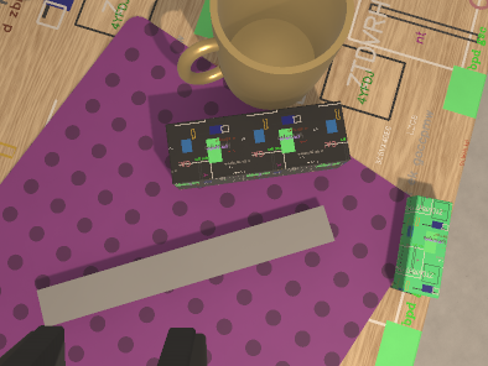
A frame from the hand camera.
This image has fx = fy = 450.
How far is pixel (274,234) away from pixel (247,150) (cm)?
7.7 cm
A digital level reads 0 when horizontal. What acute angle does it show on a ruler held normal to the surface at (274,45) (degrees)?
90°
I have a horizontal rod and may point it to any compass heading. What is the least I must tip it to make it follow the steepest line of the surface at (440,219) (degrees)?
0°
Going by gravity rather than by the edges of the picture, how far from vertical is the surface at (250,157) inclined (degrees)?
90°
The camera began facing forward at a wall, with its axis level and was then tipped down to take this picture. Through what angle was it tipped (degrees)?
83°
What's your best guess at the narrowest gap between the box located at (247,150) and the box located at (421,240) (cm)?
6.4 cm
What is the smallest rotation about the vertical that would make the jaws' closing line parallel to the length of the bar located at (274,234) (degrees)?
17°
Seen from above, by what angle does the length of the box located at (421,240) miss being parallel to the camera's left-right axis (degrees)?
78°
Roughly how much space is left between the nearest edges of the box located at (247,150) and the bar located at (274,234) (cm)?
3.0 cm
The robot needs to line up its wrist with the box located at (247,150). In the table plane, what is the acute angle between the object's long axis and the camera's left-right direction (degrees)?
8°
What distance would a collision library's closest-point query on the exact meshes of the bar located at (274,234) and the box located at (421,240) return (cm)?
5.6 cm
